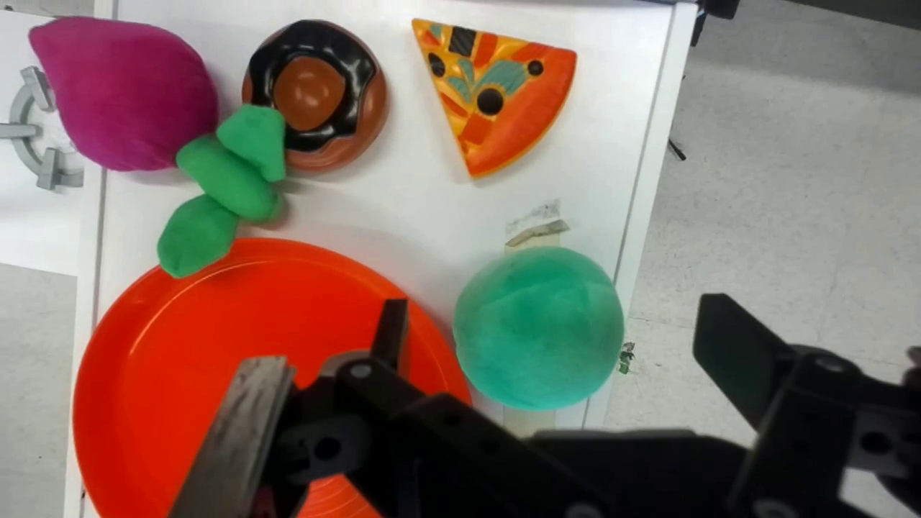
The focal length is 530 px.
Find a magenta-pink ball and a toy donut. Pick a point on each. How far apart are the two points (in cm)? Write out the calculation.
Magenta-pink ball: at (129, 94), depth ≈ 19.8 cm
Toy donut: at (368, 115), depth ≈ 21.5 cm
Offset in the image plane ≈ 8.6 cm
Depth offset = 21.5 - 19.8 = 1.7 cm
Distance = √(offset in the image plane² + depth offset²) = √(8.6² + 1.7²) = 8.8 cm
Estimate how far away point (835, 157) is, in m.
1.009
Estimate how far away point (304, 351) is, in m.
0.251
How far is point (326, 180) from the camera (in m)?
0.243
